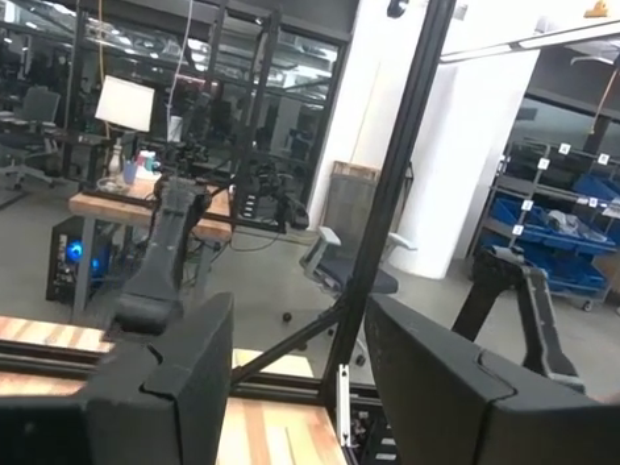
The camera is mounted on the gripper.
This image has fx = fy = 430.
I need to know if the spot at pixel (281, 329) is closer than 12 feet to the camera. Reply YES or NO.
YES.
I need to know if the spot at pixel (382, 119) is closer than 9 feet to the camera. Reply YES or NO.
NO.
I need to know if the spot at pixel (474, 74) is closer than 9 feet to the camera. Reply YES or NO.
NO.
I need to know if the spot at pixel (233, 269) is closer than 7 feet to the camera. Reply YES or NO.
NO.
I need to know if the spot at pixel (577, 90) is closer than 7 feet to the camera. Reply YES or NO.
NO.
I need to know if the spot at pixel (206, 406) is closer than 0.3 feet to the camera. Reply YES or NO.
YES.
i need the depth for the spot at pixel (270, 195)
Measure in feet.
7.5 feet.
